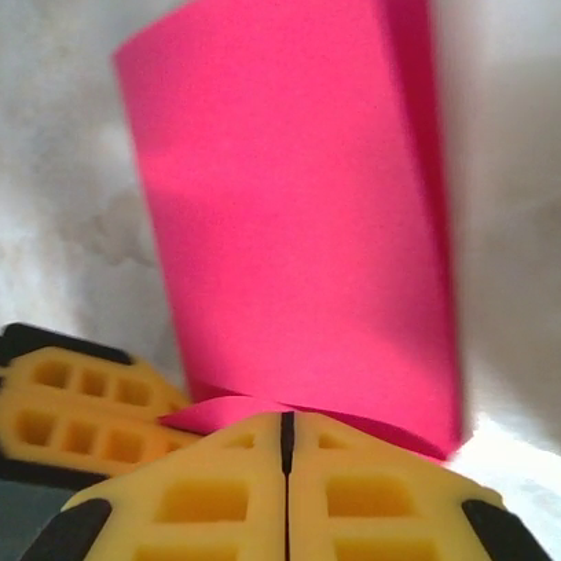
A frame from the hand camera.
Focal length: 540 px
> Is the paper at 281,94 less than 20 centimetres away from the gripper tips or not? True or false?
True
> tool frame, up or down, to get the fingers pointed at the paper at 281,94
Up
